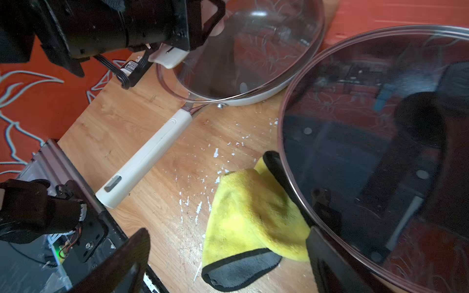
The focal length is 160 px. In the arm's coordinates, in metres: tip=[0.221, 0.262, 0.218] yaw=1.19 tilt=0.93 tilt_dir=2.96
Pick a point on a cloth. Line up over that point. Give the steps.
Cloth: pixel (249, 210)
Going straight down, the gripper lands at: (255, 231)
Gap right in the image ≈ -0.006 m
Gap up in the image ≈ 0.021 m
Image right, in the arm's axes = (cos(yaw), sin(yaw)) = (cos(1.19), sin(1.19)) = (0.372, 0.928)
Image up, in the arm's axes = (-sin(yaw), cos(yaw)) = (-0.928, 0.372)
Move = gap right * image right + gap up * image up = -0.006 * (0.372, 0.928) + 0.021 * (-0.928, 0.372) = (-0.022, 0.002) m
Goal = tip + move = (0.221, 0.262) + (-0.022, 0.002) = (0.199, 0.264) m
Distance to move = sqrt((-0.022)^2 + 0.002^2) = 0.022 m
Lined up before moving (within 0.02 m)? 0.022 >= 0.02, so no
